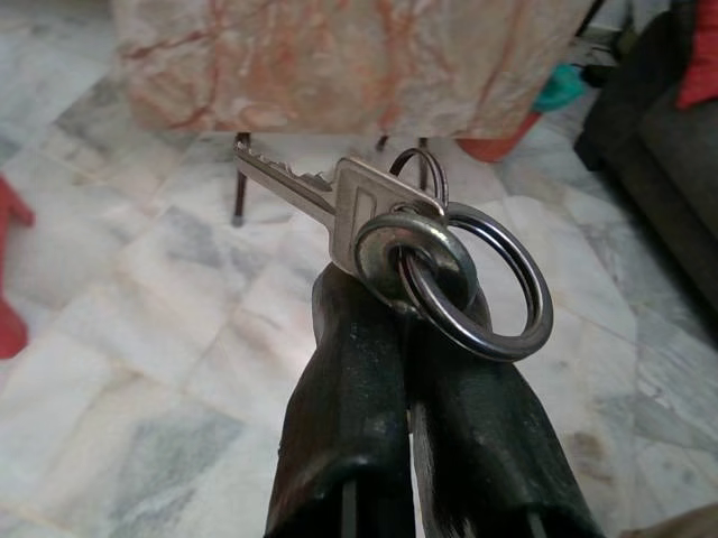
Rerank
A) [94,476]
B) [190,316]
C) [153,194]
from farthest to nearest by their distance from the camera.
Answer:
[153,194] → [190,316] → [94,476]

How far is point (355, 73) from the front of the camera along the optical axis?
34.38 inches

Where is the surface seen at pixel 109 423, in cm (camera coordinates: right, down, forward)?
(-42.6, 27.0, 76.2)

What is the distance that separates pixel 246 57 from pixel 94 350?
1.943ft

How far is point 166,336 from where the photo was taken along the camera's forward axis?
87.0 cm

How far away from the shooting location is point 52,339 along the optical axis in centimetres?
81.9

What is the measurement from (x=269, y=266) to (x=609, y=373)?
0.861 metres

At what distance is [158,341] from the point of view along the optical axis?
0.861m

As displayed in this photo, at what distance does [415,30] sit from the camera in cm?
83.8

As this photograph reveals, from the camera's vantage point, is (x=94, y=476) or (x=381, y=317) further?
(x=94, y=476)

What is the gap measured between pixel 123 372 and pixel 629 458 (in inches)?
41.39

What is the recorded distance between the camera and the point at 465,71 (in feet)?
3.082

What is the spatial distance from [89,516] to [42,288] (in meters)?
0.427

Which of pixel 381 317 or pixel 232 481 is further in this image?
pixel 232 481

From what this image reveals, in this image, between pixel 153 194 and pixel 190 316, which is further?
pixel 153 194

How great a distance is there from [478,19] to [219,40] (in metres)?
0.477

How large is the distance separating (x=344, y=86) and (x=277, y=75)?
0.135 meters

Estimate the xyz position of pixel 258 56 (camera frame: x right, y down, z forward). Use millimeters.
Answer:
(-180, -364, 794)

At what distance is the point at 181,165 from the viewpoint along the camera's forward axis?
111.9cm

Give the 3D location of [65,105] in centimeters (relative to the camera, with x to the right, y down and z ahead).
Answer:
(-72.6, -38.8, 111.2)

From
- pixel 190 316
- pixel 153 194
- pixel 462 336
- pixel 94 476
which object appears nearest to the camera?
pixel 462 336

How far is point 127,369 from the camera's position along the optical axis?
32.21 inches

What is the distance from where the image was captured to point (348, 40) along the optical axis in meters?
0.815
